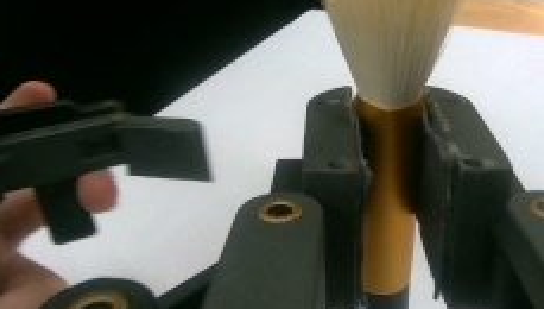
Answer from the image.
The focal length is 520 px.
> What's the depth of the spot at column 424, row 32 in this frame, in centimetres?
around 8.0 centimetres
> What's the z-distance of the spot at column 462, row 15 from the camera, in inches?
around 20.3 inches
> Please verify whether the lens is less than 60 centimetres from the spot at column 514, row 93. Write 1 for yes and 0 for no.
1
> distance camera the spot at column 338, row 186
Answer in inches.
around 3.0 inches
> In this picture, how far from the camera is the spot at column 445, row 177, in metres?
around 0.078 metres
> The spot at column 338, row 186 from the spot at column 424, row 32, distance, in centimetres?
around 2.9 centimetres
